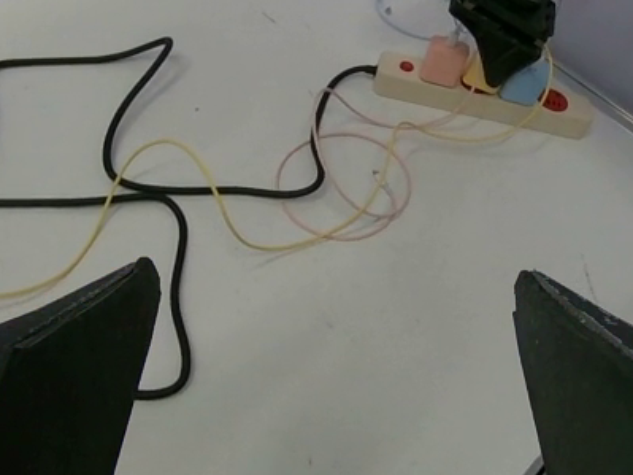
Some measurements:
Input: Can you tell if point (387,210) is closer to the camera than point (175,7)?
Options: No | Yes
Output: Yes
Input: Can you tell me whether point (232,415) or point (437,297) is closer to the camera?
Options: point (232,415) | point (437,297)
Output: point (232,415)
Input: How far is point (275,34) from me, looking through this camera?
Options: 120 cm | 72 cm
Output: 72 cm
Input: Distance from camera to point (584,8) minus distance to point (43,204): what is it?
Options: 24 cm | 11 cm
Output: 24 cm
